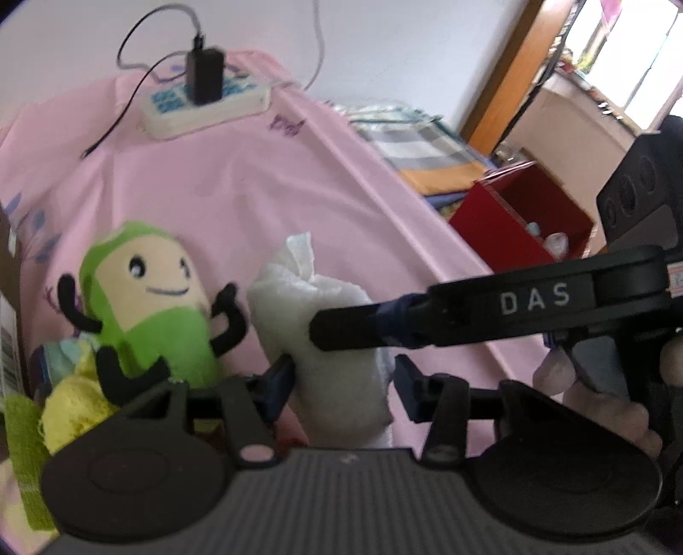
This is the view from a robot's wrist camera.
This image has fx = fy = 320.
- farthest of point (212,349) and point (561,156): point (561,156)
- farthest of point (546,201) and point (487,464): point (546,201)
- farthest of point (434,22) and point (332,393): point (434,22)
- point (545,124) depth from viewpoint: 168.7 cm
- measured distance point (545,124) to point (487,464): 237.9 cm
